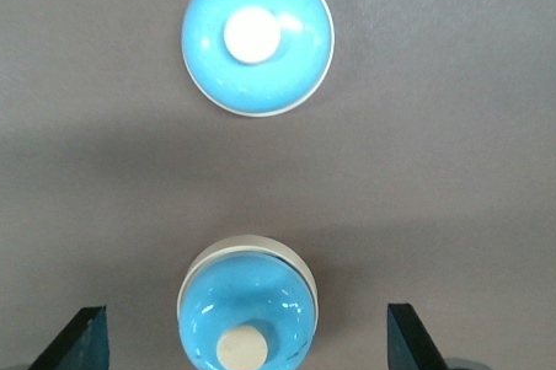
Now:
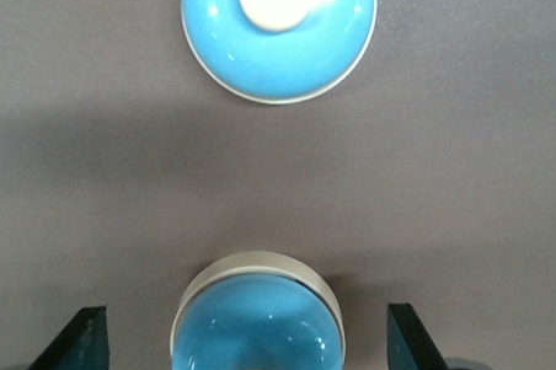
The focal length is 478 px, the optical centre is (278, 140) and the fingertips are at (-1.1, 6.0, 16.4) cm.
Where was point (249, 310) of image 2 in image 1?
[240, 280]
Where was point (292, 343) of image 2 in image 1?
[273, 306]
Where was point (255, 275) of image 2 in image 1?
[244, 253]
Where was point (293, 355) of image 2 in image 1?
[274, 316]
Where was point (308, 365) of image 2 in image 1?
[286, 324]
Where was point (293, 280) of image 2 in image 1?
[275, 257]
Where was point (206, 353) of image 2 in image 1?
[204, 315]
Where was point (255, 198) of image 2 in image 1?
[244, 191]
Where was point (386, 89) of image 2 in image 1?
[347, 102]
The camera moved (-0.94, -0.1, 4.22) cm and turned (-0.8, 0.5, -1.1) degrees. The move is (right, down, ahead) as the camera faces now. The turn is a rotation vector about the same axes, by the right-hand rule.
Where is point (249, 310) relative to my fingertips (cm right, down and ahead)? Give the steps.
Same point in image 1: (240, 280)
Lens distortion: small
Corrected for the turn = (240, 280) rotated by (0.8, -0.5, 1.1) degrees = (233, 272)
Shift in y = 272 - 310 = -38 px
Pixels from centre = 272 - 140 = 132 px
Depth = (focal length · move down - pixels from centre · move ahead) / shift = (478 · (-0.1) - 132 · 4.22) / (-38) = (-47.8 - 557.04) / (-38) = -604.84 / (-38) = 15.9 cm
Right of the camera = (x - centre x) · depth / focal length = (249 - 278) · 15.9 / 478 = -1.0 cm
Down from the camera = (y - centre y) · depth / focal length = (310 - 140) · 15.9 / 478 = 5.7 cm
Offset = (right, down, depth) - fingertips = (-1.0, 5.7, 15.9) - (-1.1, 6.0, 16.4) = (0.1, -0.3, -0.5) cm
Would the fingertips close on that exact spot? yes
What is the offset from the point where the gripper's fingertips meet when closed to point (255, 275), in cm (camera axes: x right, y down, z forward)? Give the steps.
Same point in image 1: (244, 253)
Lens distortion: small
Corrected for the turn = (244, 253) rotated by (0.8, -0.5, 1.1) degrees = (238, 245)
Shift in y = 245 - 275 = -30 px
Pixels from centre = 245 - 140 = 105 px
Depth = (focal length · move down - pixels from centre · move ahead) / shift = (478 · (-0.1) - 105 · 4.22) / (-30) = (-47.8 - 443.1) / (-30) = -490.9 / (-30) = 16.4 cm
Right of the camera = (x - centre x) · depth / focal length = (255 - 278) · 16.4 / 478 = -0.8 cm
Down from the camera = (y - centre y) · depth / focal length = (275 - 140) · 16.4 / 478 = 4.6 cm
Offset = (right, down, depth) - fingertips = (-0.8, 4.6, 16.4) - (-1.1, 6.0, 16.4) = (0.3, -1.4, 0.0) cm
Would the fingertips close on that exact spot? maybe
